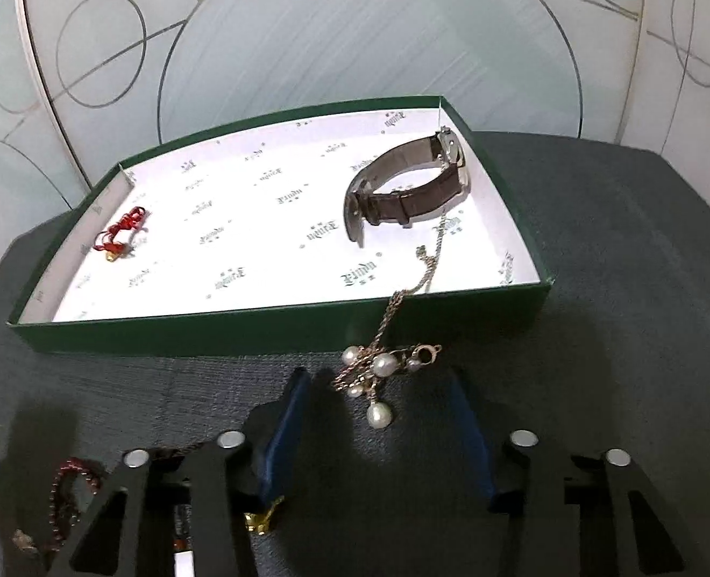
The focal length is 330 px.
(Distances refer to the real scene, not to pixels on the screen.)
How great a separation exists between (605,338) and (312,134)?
26.2 centimetres

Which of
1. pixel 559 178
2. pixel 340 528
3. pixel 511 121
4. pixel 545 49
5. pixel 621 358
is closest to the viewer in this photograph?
pixel 340 528

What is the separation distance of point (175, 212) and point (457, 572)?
28.4 centimetres

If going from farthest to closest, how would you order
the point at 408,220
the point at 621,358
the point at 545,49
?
1. the point at 545,49
2. the point at 408,220
3. the point at 621,358

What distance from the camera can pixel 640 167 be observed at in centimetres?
22.0

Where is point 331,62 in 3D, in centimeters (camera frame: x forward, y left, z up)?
(26.5, 2.7, 21.7)

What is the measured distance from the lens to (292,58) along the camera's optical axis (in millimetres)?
261

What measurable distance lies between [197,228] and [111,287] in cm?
7.8

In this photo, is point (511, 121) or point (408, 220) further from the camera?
point (511, 121)

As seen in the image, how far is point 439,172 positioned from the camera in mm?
217

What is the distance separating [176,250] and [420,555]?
0.714 feet

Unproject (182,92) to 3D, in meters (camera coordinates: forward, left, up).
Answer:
(0.276, 0.190, 0.209)

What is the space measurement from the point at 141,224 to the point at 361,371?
229mm

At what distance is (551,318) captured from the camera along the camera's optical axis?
0.14 meters

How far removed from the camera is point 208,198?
237mm

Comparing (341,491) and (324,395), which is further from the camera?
(324,395)

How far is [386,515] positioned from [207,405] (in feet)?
0.28

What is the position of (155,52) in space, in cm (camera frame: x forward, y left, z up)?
(23.3, 21.5, 24.5)

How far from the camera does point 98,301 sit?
182 mm

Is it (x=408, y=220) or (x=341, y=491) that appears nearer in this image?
(x=341, y=491)

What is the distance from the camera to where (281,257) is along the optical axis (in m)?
0.18

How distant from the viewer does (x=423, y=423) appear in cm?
11.4

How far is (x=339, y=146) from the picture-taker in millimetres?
258
